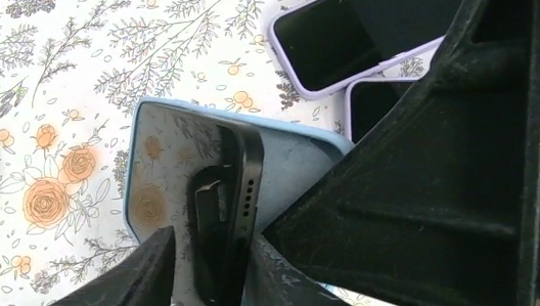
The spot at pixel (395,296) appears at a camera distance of 0.122m.
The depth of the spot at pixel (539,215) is 0.098m.
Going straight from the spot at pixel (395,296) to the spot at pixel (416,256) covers 0.012m.
